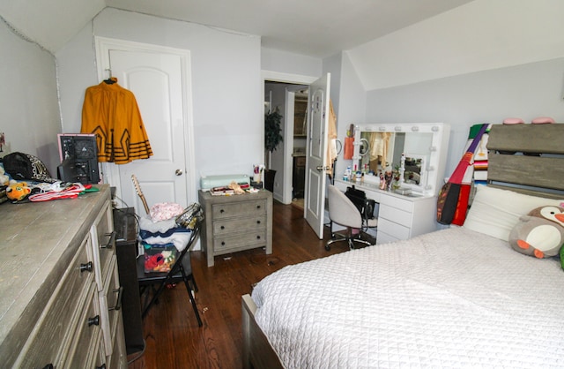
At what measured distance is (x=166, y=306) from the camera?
2148mm

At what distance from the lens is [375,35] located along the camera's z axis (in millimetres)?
3023

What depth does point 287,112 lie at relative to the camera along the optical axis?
4742 mm

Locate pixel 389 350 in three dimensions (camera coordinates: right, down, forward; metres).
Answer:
(0.38, 0.58, 0.96)

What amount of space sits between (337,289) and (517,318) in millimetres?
738

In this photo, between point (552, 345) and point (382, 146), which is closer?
point (552, 345)

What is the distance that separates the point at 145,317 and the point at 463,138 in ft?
10.7

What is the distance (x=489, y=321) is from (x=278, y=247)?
2.33 meters

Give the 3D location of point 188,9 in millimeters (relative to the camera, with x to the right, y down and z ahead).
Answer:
(-838, -1562, 2430)

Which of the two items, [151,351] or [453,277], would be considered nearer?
[453,277]

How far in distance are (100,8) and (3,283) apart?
8.93 feet

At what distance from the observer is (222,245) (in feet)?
9.14

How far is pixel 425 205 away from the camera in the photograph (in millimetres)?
2732

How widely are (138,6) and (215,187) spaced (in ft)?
5.82

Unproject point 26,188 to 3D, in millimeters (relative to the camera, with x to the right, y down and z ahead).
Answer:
(-972, 15, 1037)

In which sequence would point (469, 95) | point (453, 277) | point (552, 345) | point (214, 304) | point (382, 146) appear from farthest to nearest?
point (382, 146) → point (469, 95) → point (214, 304) → point (453, 277) → point (552, 345)

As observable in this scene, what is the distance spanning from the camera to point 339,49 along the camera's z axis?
11.6 ft

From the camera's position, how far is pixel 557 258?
1.76 meters

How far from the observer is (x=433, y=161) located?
2.78 metres

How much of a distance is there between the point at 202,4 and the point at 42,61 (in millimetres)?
1293

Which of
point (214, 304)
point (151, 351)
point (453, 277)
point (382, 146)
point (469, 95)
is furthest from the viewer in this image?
point (382, 146)

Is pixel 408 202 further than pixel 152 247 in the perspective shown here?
Yes

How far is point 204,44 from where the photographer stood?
2836mm
